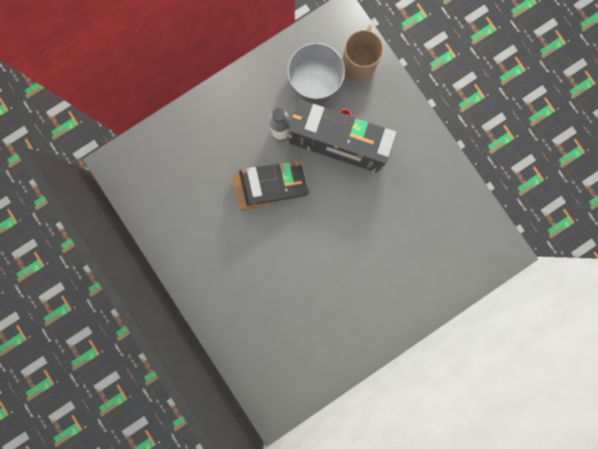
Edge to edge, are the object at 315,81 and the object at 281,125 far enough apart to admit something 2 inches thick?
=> Yes
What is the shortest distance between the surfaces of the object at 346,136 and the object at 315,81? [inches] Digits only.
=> 1
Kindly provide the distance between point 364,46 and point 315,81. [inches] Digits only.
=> 6
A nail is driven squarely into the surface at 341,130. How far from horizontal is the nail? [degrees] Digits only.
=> 90
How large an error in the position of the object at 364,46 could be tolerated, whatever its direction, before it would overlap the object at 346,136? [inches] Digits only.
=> 5
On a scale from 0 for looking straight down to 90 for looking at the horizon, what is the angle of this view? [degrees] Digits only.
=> 4
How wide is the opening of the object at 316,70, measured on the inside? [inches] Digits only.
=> 5
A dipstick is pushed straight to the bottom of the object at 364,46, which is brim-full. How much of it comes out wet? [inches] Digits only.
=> 3
